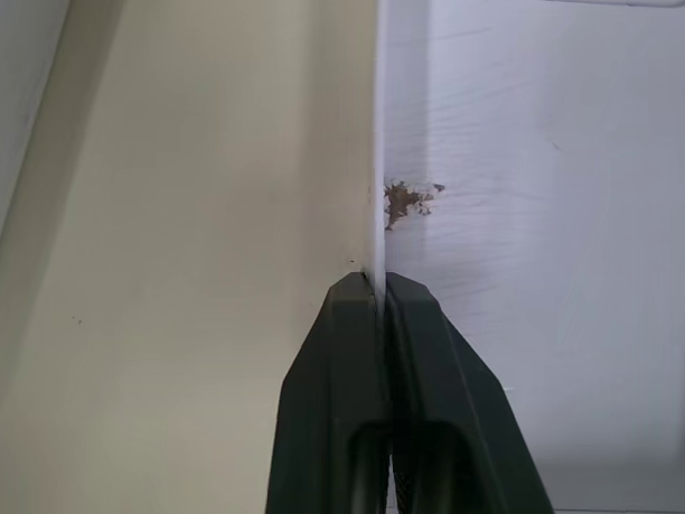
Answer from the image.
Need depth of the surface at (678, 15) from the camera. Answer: 11.6 centimeters.
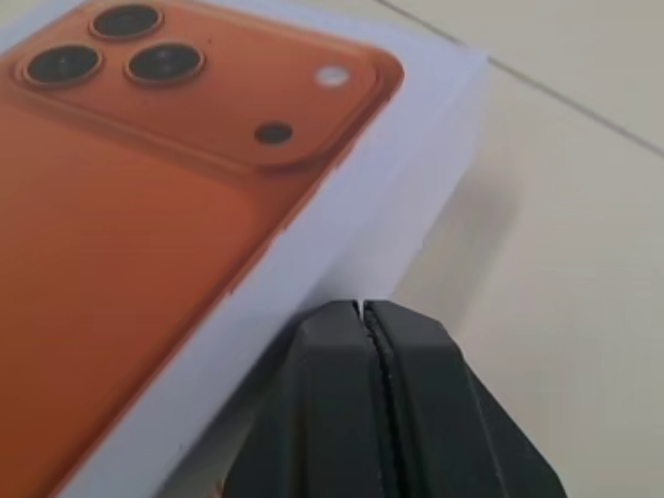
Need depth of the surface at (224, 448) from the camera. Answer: 8.5 centimeters.
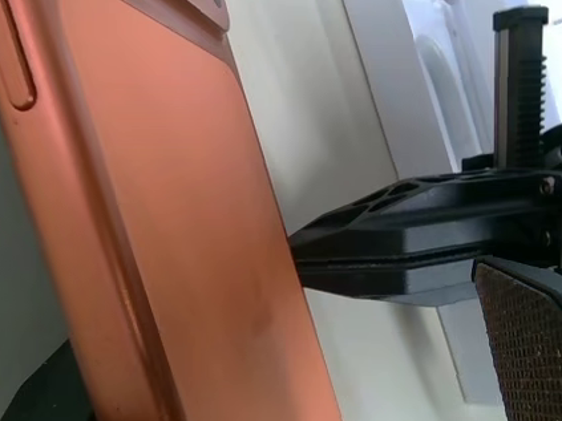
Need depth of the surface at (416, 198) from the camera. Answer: 12.8 centimeters.
